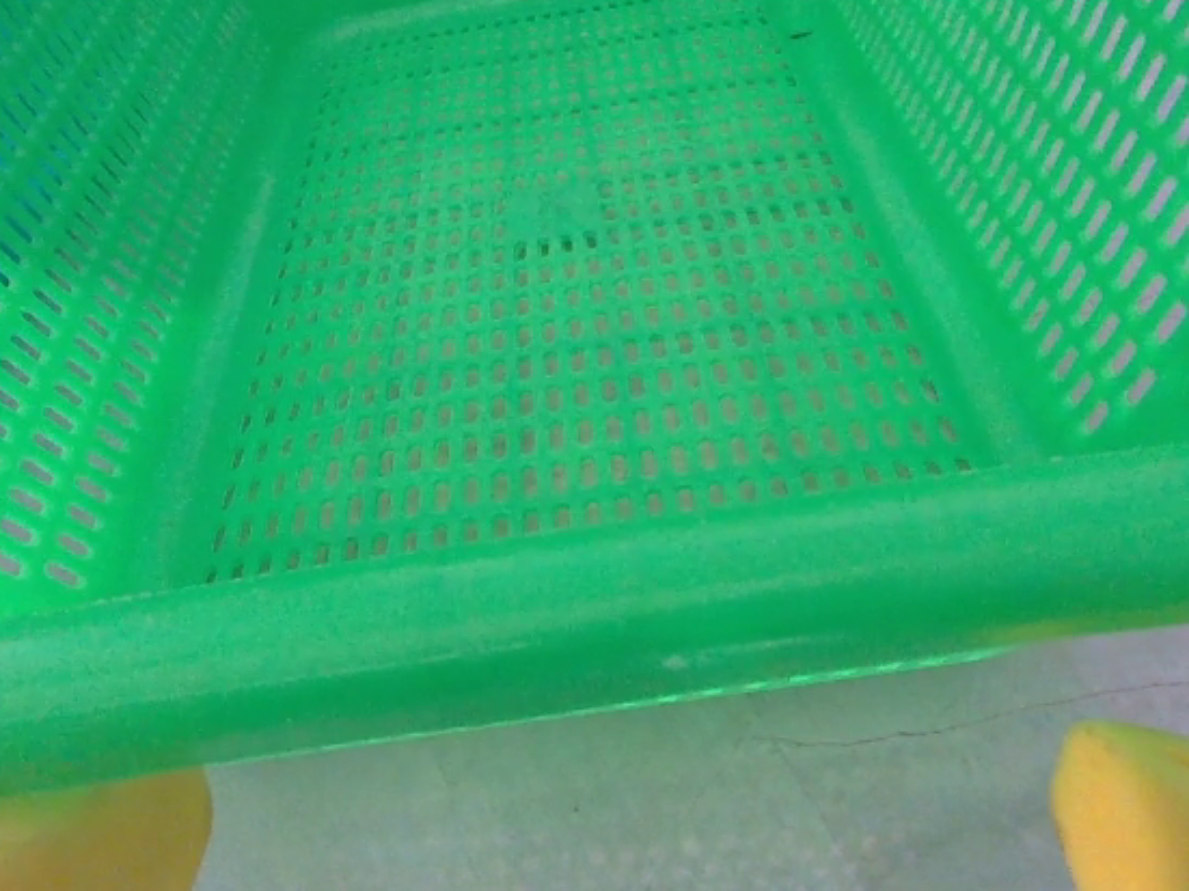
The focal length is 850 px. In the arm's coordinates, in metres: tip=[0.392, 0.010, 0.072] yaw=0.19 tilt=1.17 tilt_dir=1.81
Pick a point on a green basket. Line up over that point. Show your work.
Green basket: pixel (462, 331)
Spot straight below the gripper: (627, 773)
Offset right in the image ≈ -0.049 m
Offset up in the image ≈ 0.139 m
Image right, in the arm's axes = (cos(yaw), sin(yaw)) = (cos(0.19), sin(0.19)) = (0.982, 0.189)
Image up, in the arm's axes = (-sin(yaw), cos(yaw)) = (-0.189, 0.982)
Move = offset right * image right + offset up * image up = -0.049 * (0.982, 0.189) + 0.139 * (-0.189, 0.982) = (-0.074, 0.127) m
Goal = tip + move = (0.392, 0.010) + (-0.074, 0.127) = (0.318, 0.137) m
Distance to move = sqrt((-0.074)^2 + 0.127^2) = 0.147 m
Lined up to begin with (within 0.02 m)? 0.147 >= 0.02, so no
